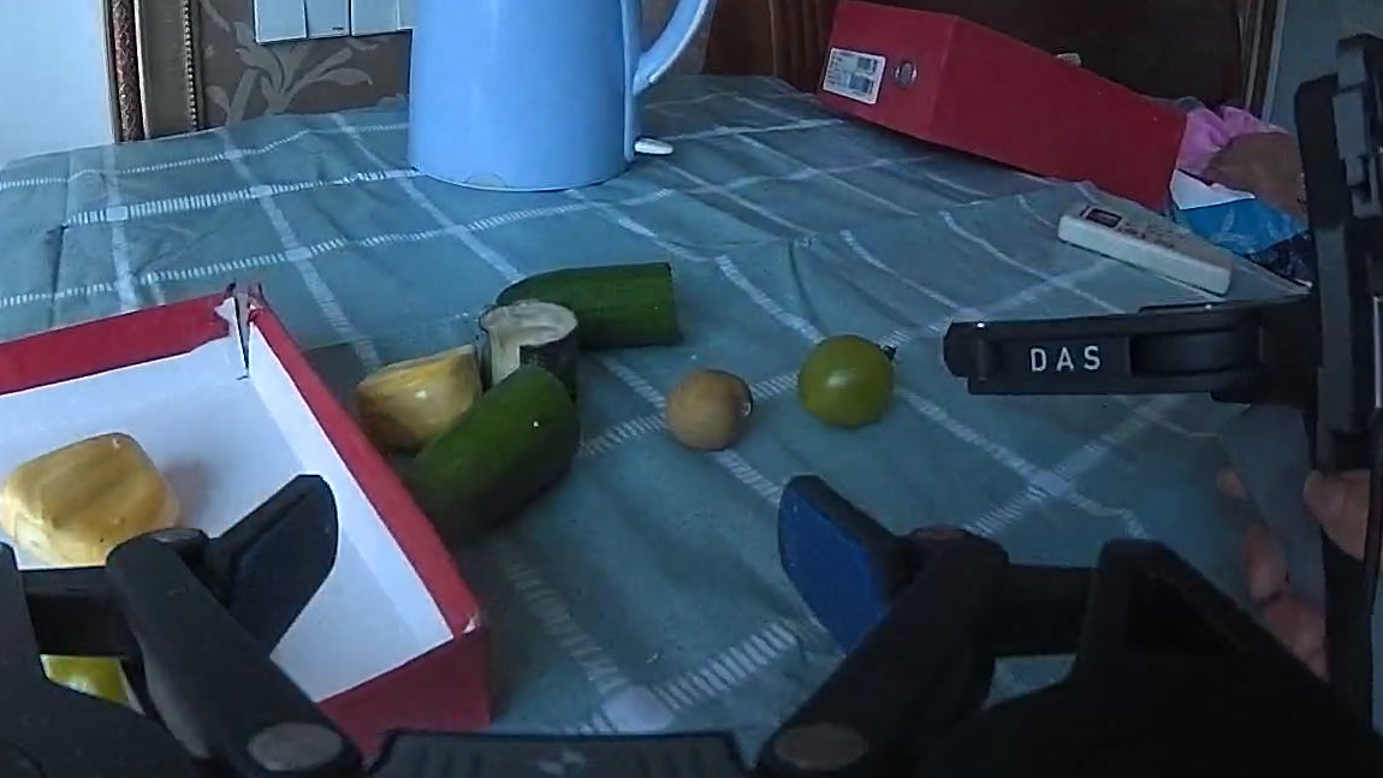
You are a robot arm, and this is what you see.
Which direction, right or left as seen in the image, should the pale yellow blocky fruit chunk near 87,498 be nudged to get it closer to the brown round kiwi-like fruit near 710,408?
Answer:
Right.
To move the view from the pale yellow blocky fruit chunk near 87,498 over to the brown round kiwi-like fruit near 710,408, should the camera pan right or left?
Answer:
Right.
